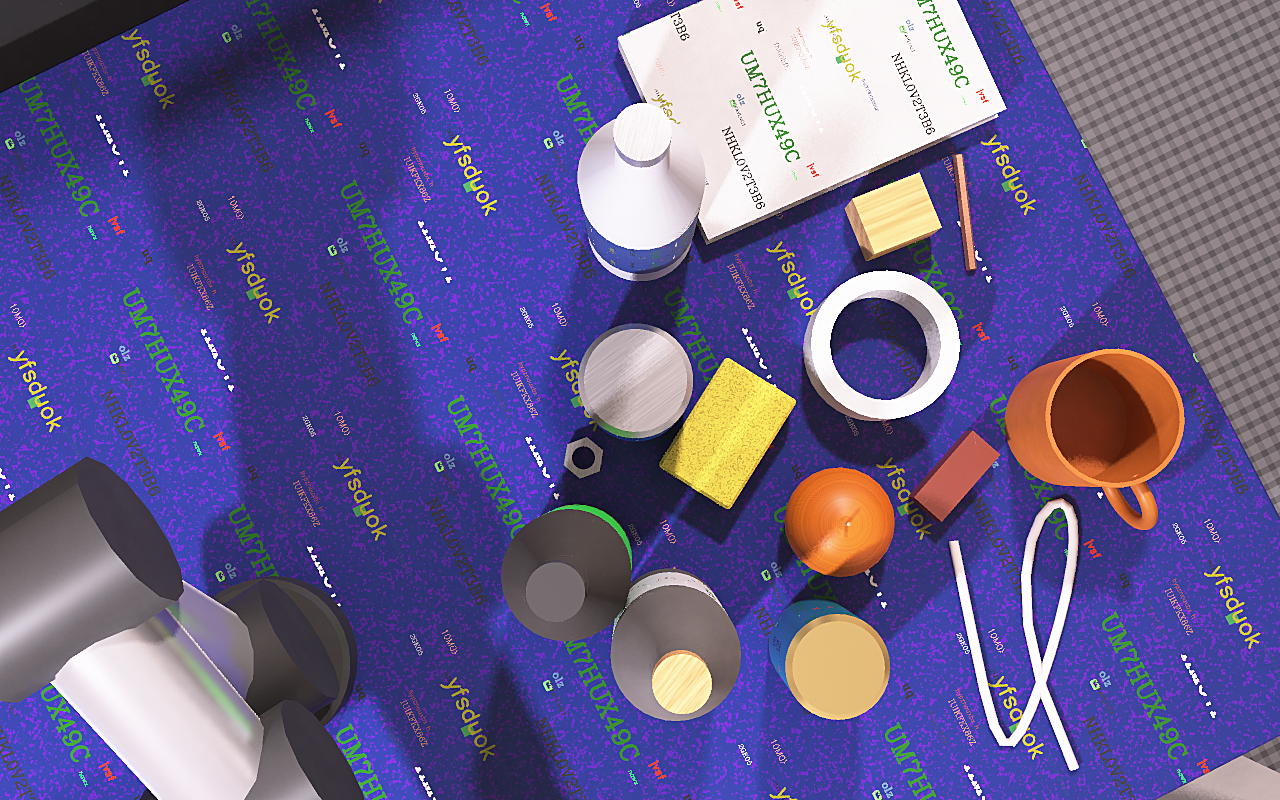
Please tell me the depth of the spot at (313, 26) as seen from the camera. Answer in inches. 41.7 in.
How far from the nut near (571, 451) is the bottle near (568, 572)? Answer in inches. 11.6 in.
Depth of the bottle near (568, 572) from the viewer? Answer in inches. 29.1 in.
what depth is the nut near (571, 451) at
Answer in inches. 40.6 in.
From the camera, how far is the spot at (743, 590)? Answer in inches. 40.9 in.
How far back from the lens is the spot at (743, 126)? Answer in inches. 40.6 in.
